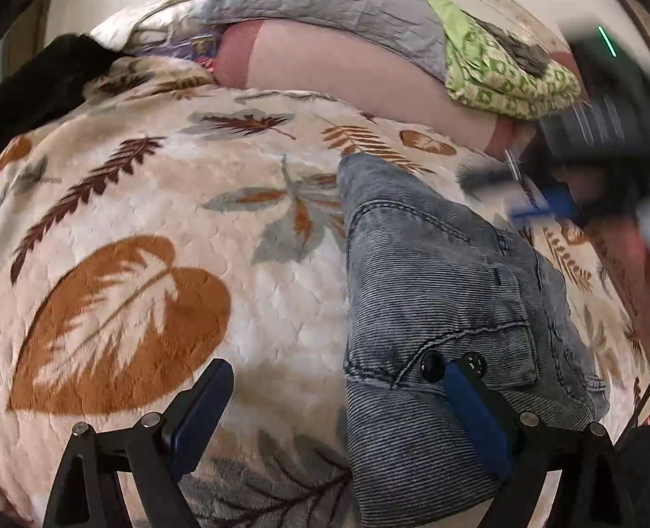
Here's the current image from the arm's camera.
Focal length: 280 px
The pink bolster at 360,69 is further than the grey denim pants at 432,291 by how much?
A) 0.081 metres
B) 0.172 metres
C) 0.364 metres
C) 0.364 metres
the surface at 241,162 vs the leaf-print blanket at 155,227, which is further away
A) the leaf-print blanket at 155,227
B) the surface at 241,162
B) the surface at 241,162
Which of the surface at 344,243 and the surface at 533,414 is at the front, depth-wise?
A) the surface at 344,243
B) the surface at 533,414
B) the surface at 533,414
